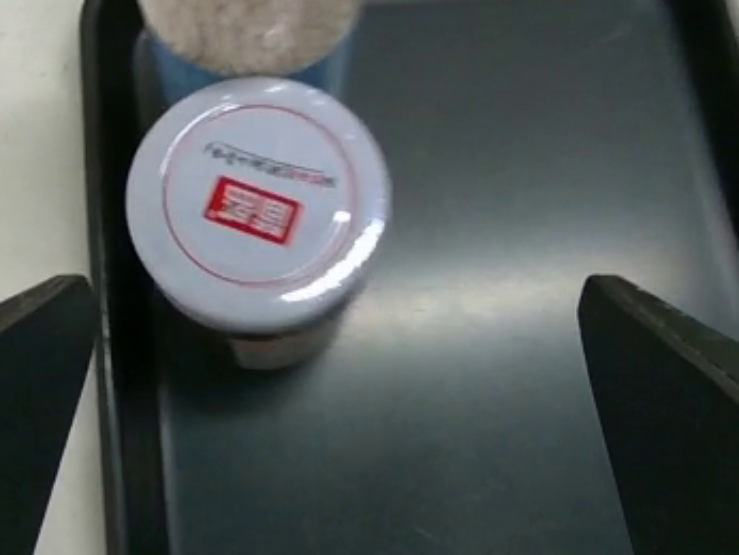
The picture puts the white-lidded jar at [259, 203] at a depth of 194 millimeters.
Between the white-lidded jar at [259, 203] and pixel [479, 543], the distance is 146 millimeters.
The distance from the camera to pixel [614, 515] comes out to 285 millimeters.
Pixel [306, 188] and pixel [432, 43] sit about 142 millimeters from each other.
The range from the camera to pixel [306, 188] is 196 millimeters.
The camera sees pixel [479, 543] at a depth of 278 millimeters.
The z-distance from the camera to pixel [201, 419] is 276 millimeters.
